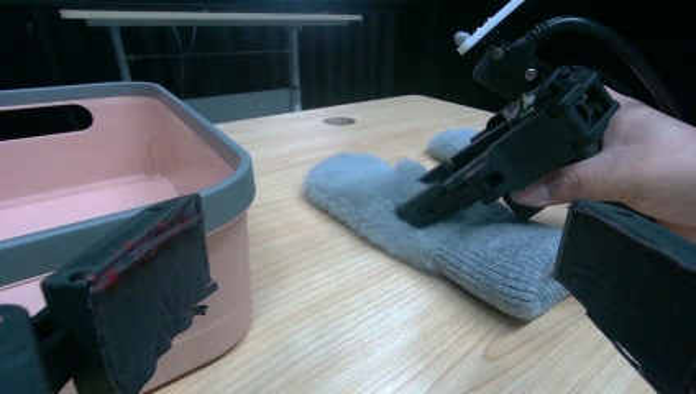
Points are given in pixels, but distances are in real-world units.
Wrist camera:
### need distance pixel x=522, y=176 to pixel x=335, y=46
about 1.962 meters

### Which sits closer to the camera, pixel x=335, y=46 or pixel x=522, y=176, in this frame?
pixel x=522, y=176

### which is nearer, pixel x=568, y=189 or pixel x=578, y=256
pixel x=578, y=256

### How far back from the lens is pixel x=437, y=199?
about 0.231 meters

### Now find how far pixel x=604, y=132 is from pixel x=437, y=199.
about 0.099 meters

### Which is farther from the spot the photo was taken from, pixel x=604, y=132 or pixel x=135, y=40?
pixel x=135, y=40

